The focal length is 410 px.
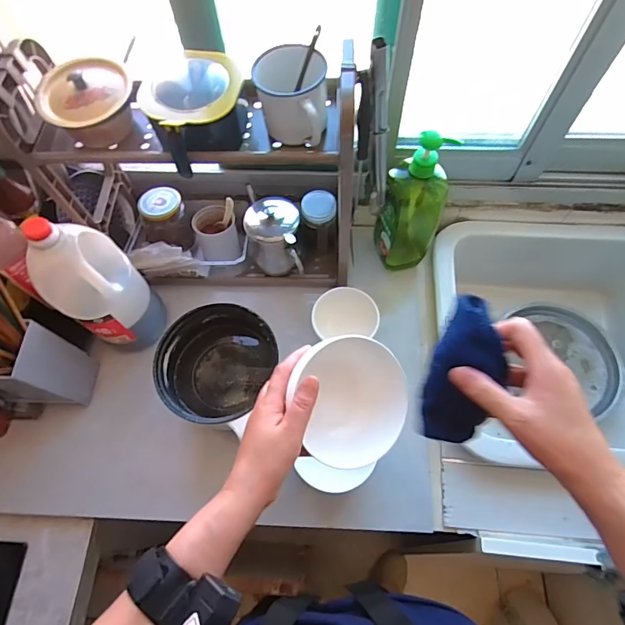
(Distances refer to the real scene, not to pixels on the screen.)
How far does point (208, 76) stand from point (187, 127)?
74mm

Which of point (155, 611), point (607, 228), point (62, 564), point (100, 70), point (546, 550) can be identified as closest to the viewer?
point (155, 611)

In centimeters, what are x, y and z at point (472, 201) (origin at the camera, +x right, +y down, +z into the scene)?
(29.6, -20.6, 76.4)

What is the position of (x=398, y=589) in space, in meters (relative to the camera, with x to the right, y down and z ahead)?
(0.257, 0.829, 1.233)

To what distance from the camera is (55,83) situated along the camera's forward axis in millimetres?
485

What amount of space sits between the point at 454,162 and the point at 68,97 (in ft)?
2.03

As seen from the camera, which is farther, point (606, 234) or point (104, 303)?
point (606, 234)

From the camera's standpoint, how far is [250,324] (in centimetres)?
61.3

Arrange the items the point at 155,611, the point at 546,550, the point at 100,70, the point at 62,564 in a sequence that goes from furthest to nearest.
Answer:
the point at 62,564
the point at 546,550
the point at 100,70
the point at 155,611

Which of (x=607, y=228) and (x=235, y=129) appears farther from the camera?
(x=607, y=228)

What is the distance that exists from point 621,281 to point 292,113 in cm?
79.3

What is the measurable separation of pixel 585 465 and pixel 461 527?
40.2 cm

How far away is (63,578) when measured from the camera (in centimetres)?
61.9

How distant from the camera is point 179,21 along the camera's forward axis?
522 millimetres

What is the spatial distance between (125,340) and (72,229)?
217 millimetres

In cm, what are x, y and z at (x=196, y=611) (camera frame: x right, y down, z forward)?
(-7.8, 20.2, 27.9)

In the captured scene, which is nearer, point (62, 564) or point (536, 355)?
point (536, 355)

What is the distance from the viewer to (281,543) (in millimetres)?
1287

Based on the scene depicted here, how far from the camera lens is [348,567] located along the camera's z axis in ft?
4.13

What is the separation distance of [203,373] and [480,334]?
0.45m

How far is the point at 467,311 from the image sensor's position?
334 millimetres

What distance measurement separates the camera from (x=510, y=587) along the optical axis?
122.1cm

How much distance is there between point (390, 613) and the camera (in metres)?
0.42
